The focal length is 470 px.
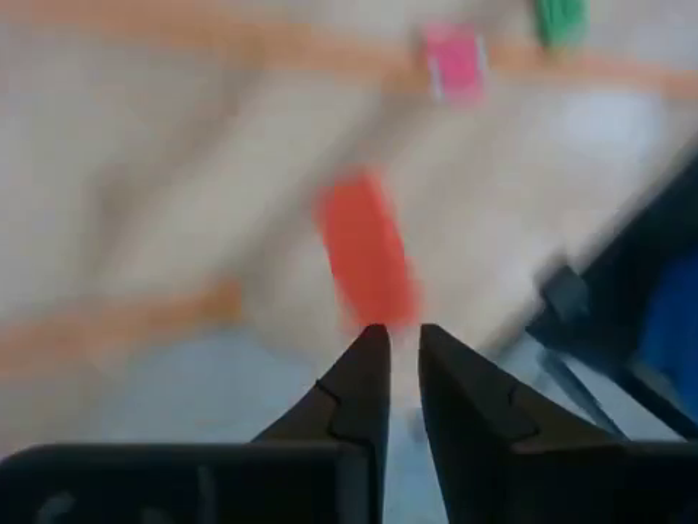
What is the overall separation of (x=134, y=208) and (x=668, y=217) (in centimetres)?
31.5

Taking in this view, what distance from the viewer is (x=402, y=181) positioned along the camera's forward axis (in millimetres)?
221

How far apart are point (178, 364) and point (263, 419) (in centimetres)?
6.7

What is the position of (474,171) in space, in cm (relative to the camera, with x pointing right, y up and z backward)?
(6.4, 4.6, -23.6)

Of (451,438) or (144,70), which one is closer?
(451,438)

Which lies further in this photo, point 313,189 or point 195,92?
point 313,189

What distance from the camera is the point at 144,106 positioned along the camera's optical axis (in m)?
0.17

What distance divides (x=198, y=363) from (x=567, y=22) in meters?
0.23

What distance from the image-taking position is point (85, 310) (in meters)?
0.19

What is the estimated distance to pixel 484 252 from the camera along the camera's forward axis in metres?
0.27

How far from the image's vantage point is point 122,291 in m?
0.20

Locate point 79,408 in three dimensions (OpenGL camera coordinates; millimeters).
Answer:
(-122, -66, -214)

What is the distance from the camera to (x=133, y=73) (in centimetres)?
15.8

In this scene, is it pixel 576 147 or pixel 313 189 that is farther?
pixel 576 147

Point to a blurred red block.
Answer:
(365,248)

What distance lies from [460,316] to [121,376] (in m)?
0.19

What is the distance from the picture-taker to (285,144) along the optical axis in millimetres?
191

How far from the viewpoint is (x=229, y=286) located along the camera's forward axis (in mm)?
213
